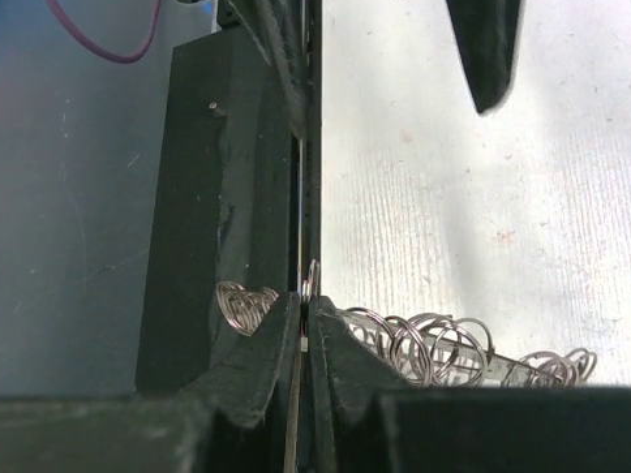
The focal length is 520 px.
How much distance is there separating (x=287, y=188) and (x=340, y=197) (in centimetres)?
4.5

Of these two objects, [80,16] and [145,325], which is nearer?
[145,325]

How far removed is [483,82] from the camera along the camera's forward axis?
0.445 ft

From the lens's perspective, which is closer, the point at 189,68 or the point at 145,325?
the point at 145,325

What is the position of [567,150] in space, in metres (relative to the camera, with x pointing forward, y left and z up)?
(0.321, -0.158, 0.054)

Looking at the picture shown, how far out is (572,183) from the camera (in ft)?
1.029

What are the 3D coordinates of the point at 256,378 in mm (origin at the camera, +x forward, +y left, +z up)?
(85, 10, -24)

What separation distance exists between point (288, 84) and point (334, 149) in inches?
10.72

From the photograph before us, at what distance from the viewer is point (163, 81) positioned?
50.1cm

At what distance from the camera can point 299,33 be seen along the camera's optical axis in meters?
0.122

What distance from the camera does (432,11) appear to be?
0.397 m

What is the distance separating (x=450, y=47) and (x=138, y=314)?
322mm

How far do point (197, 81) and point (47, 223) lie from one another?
20.7 cm

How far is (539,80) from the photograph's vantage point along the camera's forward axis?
343mm

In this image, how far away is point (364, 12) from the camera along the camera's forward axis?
42.6cm

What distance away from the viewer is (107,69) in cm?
54.6

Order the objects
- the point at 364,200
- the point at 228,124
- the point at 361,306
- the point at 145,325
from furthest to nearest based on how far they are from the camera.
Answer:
the point at 228,124
the point at 145,325
the point at 364,200
the point at 361,306

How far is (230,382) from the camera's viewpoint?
0.083 metres

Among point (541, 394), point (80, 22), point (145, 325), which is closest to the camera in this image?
point (541, 394)

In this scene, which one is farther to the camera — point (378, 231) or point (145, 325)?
point (145, 325)

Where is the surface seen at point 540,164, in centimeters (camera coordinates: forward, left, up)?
(32.5, -14.3, 4.5)

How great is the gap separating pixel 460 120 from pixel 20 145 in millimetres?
482

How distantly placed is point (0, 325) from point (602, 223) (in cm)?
51.7
